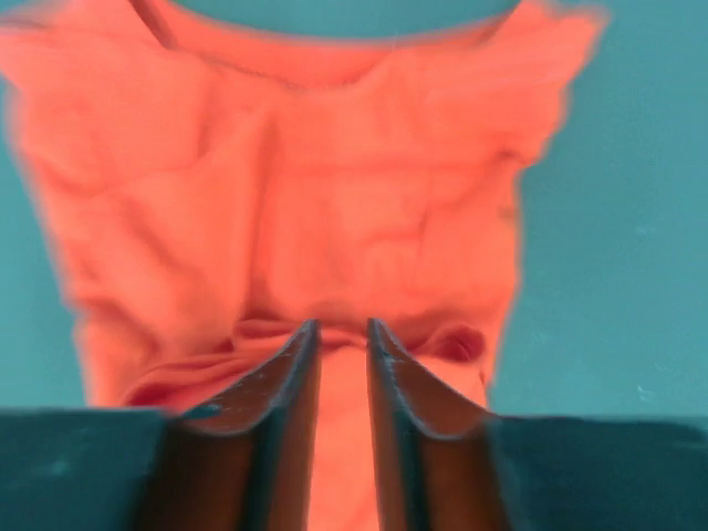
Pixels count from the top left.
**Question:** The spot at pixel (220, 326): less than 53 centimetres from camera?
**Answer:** Yes.

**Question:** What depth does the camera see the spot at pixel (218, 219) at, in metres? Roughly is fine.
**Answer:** It's 0.21 metres away.

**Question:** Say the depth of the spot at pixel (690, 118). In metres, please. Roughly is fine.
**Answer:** Depth: 0.21 metres.

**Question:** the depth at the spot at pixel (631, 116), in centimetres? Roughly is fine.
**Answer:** Somewhere near 21 centimetres.

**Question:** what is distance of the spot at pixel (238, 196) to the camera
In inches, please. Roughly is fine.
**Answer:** I'd say 8 inches.

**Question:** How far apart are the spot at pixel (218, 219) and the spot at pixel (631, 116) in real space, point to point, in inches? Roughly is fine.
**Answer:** That's roughly 8 inches.

